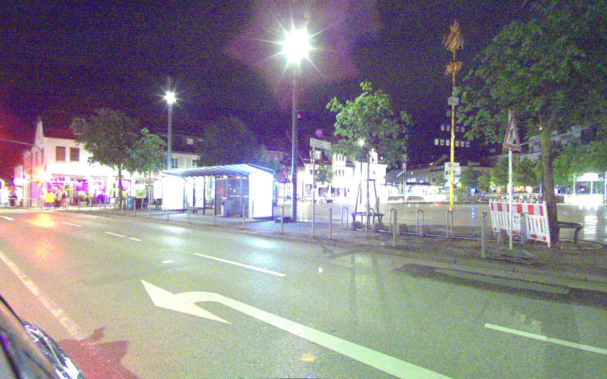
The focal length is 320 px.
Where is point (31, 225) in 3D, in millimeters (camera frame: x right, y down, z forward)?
(-12065, 1612, 14211)

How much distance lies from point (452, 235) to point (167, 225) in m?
11.7

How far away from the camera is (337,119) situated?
1139 cm

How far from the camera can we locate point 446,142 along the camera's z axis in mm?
22878

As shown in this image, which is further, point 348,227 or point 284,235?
point 348,227

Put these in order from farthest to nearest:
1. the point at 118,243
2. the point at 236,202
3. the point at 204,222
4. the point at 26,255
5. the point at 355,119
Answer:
1. the point at 236,202
2. the point at 204,222
3. the point at 355,119
4. the point at 118,243
5. the point at 26,255

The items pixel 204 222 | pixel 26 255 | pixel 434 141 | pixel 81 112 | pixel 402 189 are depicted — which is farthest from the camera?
pixel 402 189

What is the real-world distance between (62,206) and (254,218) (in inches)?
985

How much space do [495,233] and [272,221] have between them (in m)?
8.90

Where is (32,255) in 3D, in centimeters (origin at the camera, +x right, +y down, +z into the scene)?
(-626, 154, 742)

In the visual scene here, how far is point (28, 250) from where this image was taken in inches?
318

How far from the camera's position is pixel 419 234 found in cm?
971

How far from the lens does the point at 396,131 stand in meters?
11.3

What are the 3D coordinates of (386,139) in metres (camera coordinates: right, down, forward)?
(3.21, -1.75, 11.55)

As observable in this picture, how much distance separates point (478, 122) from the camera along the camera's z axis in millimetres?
8994

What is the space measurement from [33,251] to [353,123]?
10.3 meters

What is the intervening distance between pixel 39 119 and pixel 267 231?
36.0 m

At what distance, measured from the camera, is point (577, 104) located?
28.0ft

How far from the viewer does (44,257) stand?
7155 millimetres

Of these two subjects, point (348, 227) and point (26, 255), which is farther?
point (348, 227)

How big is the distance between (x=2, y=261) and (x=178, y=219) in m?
9.61

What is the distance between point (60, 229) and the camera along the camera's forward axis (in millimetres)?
12843

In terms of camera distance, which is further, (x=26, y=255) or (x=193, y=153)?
(x=193, y=153)
